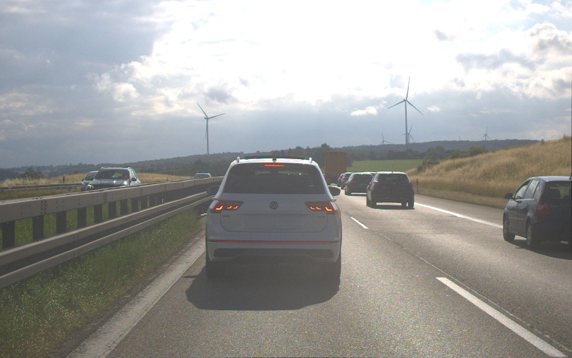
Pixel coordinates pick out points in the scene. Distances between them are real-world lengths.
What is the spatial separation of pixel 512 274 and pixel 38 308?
8.16 m

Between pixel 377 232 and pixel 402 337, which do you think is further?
pixel 377 232

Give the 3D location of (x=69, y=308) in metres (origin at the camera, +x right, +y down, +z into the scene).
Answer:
(-2.00, 1.23, 9.51)

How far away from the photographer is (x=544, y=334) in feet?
31.0

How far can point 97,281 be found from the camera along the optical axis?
37.4 feet

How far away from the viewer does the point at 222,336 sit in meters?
9.22

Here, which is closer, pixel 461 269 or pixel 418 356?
pixel 418 356

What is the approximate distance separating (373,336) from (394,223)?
19.1 meters

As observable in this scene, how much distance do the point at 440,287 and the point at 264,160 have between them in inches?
130

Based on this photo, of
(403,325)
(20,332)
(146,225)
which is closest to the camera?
(20,332)

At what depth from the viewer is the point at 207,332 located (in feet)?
31.0

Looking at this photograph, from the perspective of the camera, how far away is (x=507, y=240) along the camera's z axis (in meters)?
22.4

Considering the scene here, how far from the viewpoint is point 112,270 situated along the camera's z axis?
11.8m

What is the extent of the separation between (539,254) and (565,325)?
351 inches

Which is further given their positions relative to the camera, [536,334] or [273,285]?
[273,285]

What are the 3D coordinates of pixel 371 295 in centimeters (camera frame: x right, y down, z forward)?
(106, 144, 1231)

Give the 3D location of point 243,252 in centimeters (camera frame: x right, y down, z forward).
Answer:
(-51, 95, 1269)

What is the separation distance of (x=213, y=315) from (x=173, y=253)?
6982mm

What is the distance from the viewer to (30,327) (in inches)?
334

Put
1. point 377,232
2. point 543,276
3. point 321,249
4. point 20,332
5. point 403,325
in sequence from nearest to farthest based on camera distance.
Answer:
point 20,332 < point 403,325 < point 321,249 < point 543,276 < point 377,232

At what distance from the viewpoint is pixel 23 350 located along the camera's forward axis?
7808 millimetres

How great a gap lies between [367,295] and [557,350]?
3.92 metres

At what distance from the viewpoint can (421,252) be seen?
1883cm
